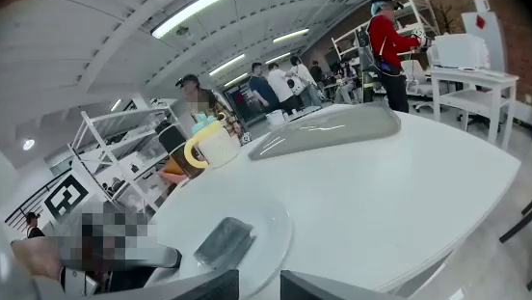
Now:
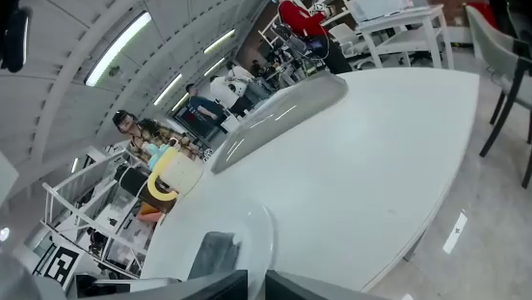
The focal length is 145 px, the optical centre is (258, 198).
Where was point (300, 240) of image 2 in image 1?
[311, 244]
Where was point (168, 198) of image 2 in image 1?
[198, 165]
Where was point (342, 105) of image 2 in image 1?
[389, 142]
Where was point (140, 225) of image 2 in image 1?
[158, 180]
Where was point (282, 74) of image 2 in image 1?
[341, 88]
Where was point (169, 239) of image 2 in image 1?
[185, 202]
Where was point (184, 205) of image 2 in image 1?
[209, 178]
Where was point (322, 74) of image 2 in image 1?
[380, 104]
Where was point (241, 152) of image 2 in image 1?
[281, 149]
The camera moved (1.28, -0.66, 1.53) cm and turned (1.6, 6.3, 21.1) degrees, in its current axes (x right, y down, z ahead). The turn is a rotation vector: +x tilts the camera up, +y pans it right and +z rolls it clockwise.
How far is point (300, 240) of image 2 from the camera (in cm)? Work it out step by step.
In image 1: (311, 244)
Lens distortion: small
With the camera's turn undone = (311, 244) rotated by (-1.6, -6.3, -21.1) degrees = (307, 228)
Parallax in y = 228 - 240 = -12 px
Pixels from centre = 228 - 198 = 30 px
Depth = (focal length × move down - pixels from centre × move ahead) / parallax = (145 × (-0.66) - 30 × 1.53) / (-12) = (-95.7 - 45.9) / (-12) = -141.6 / (-12) = 11.8 cm
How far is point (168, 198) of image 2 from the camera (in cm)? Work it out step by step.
In image 1: (198, 165)
Lens distortion: too large to triangulate
Depth by eye ≈ 43.7 cm
